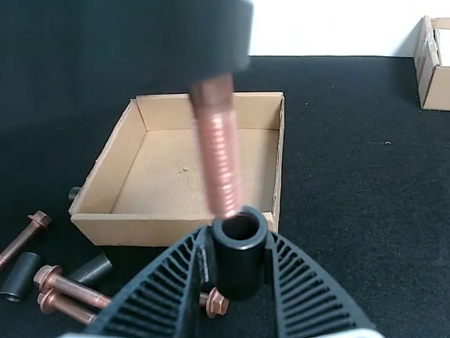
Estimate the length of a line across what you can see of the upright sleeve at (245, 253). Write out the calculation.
Physical size ≈ 1.8 cm
Opposite edges: (215, 258), (265, 250)
Apparent size = √((265 - 215)² + (258 - 250)²) = 51 px
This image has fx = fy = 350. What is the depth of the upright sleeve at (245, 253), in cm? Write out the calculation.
Distance = focal length · physical size / apparent size = 350 · 1.8 / 51 = 12.4 cm
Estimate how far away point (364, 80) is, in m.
0.427
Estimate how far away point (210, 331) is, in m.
0.234
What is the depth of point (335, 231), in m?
0.278
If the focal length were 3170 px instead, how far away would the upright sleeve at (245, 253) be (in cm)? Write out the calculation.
Distance = focal length · physical size / apparent size = 3170 · 1.8 / 51 = 111.9 cm
